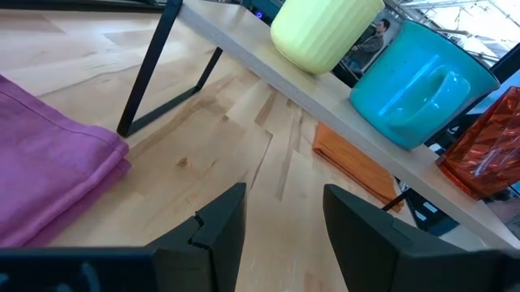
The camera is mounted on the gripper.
How far should you strafe to line up with the teal mug (centimeters)? Digits only. Count right as positive.
=> 16.3
What's the approach distance from the fingertips to the teal mug (centimeters)? Digits only.
=> 19.0
